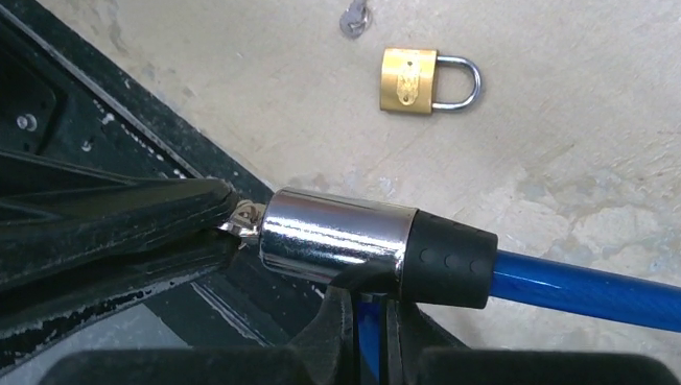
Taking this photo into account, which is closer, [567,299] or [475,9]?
[567,299]

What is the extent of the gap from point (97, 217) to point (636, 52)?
250mm

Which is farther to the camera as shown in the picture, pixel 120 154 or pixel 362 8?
pixel 120 154

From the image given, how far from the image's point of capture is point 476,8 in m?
0.248

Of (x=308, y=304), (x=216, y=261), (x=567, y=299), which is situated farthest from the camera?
(x=308, y=304)

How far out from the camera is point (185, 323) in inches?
14.11

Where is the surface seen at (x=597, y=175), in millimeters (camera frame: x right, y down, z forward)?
(143, -9, 239)

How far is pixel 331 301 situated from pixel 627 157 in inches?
8.04

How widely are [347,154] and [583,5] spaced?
15.8 cm

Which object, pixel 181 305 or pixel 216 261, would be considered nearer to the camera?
pixel 216 261

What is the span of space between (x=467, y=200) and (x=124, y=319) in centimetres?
29.5

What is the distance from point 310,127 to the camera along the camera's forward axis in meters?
0.299

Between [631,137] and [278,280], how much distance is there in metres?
0.239

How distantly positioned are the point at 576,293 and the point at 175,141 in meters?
0.304

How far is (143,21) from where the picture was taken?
0.332 meters

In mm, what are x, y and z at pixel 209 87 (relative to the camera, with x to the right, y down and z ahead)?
(-90, -73, 322)

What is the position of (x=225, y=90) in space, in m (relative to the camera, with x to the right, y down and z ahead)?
(-0.078, -0.070, 0.318)

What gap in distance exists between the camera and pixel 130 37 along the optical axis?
0.338m

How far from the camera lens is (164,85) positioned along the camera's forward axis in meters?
0.335

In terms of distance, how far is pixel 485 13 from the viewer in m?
0.246

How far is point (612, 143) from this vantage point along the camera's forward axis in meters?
0.234

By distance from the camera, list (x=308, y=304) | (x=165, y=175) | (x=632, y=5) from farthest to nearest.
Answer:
1. (x=165, y=175)
2. (x=308, y=304)
3. (x=632, y=5)

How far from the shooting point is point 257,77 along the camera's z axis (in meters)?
0.306
